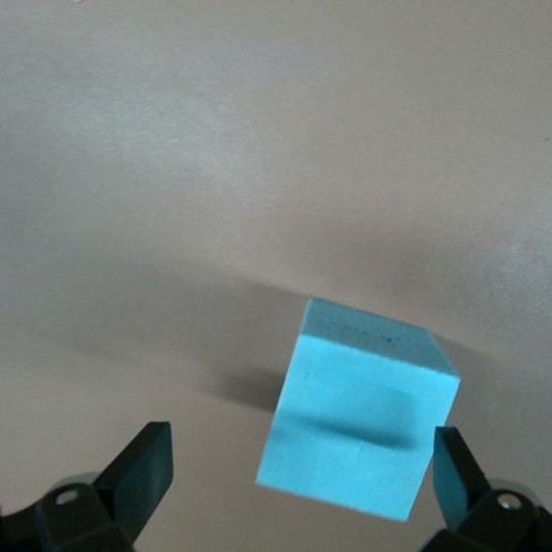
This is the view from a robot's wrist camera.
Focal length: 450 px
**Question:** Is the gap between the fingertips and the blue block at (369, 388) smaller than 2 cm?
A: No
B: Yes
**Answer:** A

